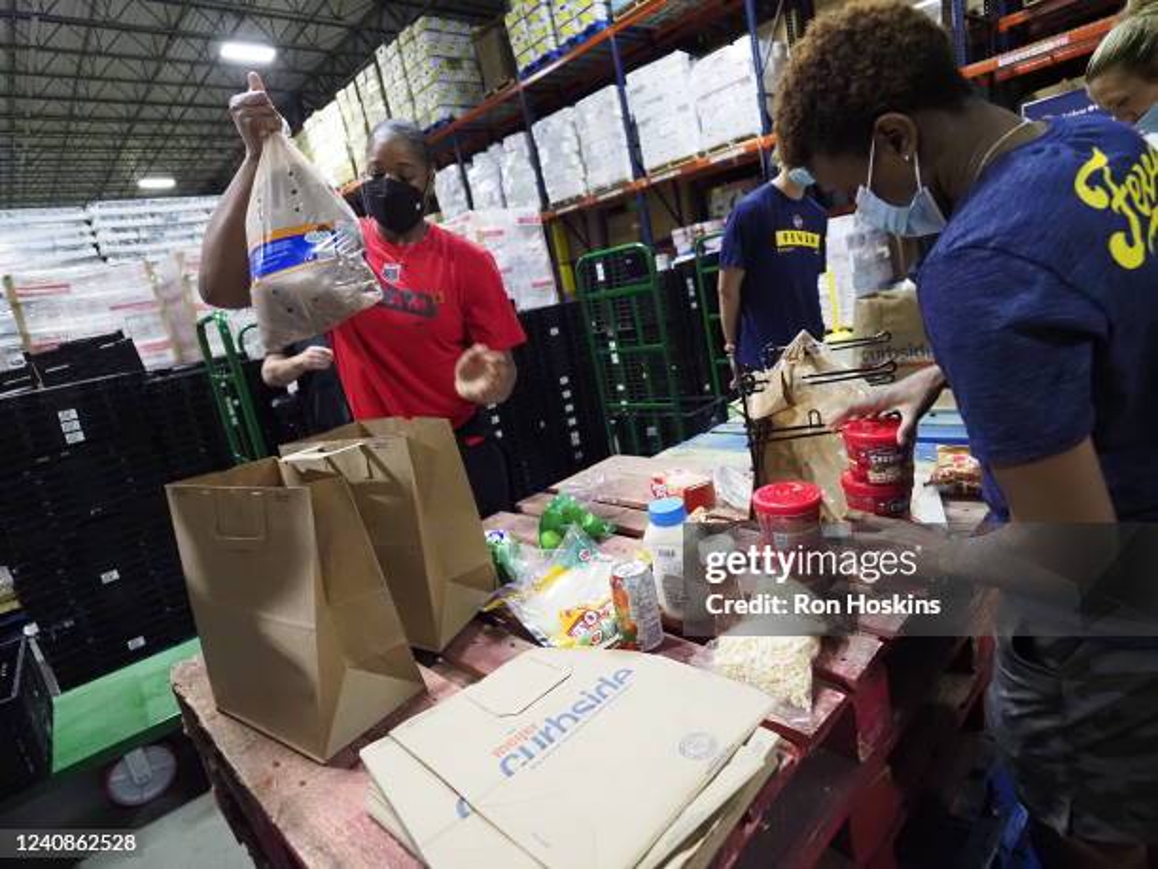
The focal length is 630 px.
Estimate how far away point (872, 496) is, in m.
1.08
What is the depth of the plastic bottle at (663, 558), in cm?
106.0
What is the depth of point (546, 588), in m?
1.16
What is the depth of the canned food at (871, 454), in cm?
106.2
